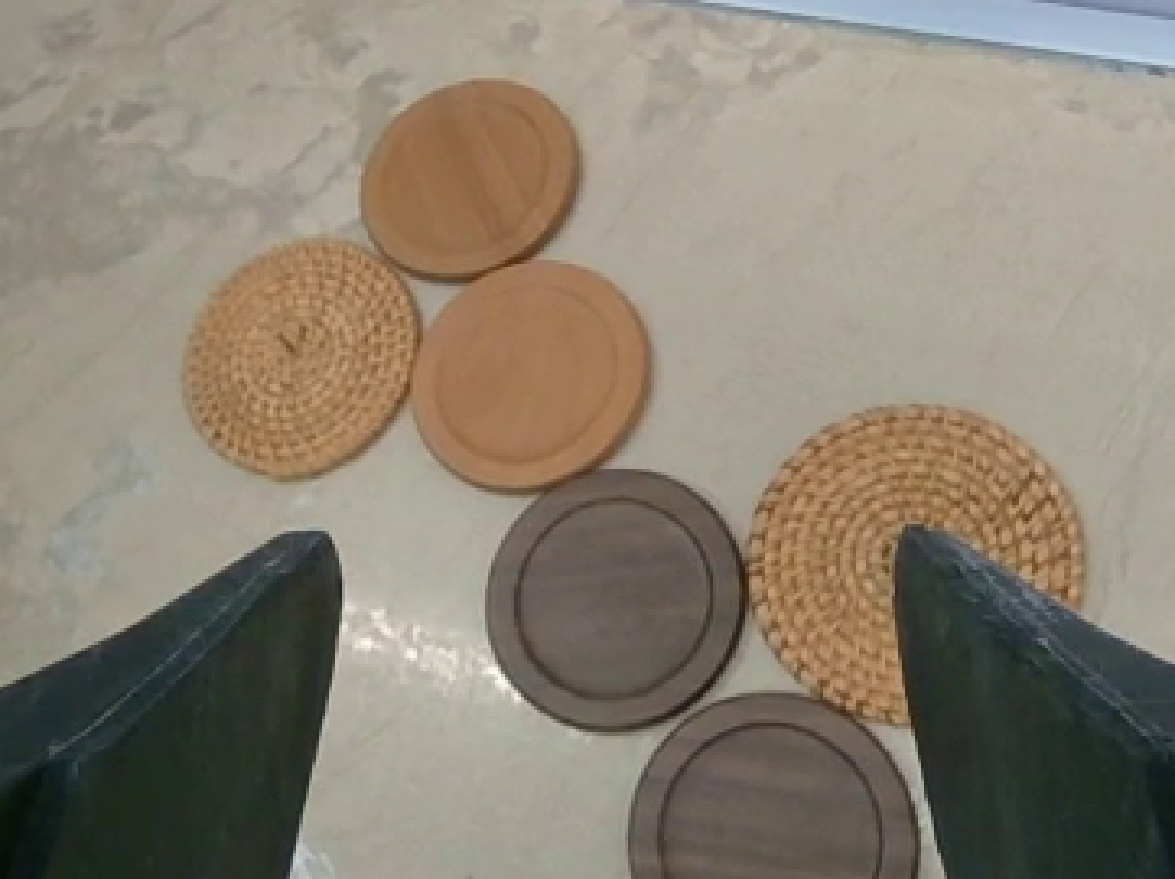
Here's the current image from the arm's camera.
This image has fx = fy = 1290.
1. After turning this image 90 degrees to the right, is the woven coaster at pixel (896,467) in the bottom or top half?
Bottom
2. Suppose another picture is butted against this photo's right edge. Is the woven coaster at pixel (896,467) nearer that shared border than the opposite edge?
Yes
